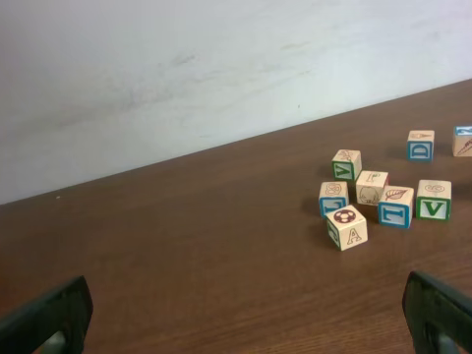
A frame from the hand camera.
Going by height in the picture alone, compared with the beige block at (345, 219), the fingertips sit lower.
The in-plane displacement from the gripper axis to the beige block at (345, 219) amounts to 0.10 meters right and 0.11 meters down.
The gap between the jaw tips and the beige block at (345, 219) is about 0.24 meters.
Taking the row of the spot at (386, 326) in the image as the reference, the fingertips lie above it.
